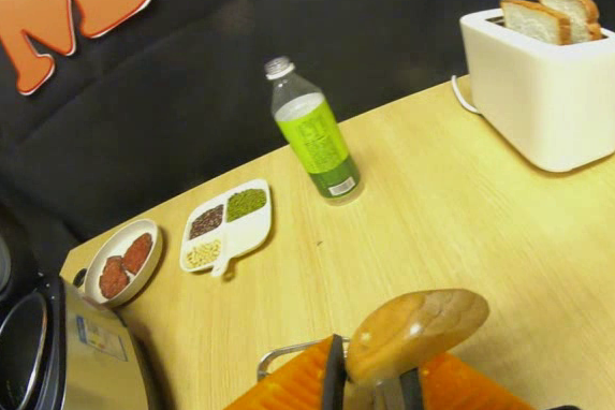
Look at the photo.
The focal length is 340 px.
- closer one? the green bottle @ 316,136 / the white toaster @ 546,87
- The white toaster.
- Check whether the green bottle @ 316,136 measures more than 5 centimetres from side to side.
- Yes.
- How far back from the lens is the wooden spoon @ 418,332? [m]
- About 0.108 metres.
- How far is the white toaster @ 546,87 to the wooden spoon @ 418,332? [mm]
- About 284 millimetres.
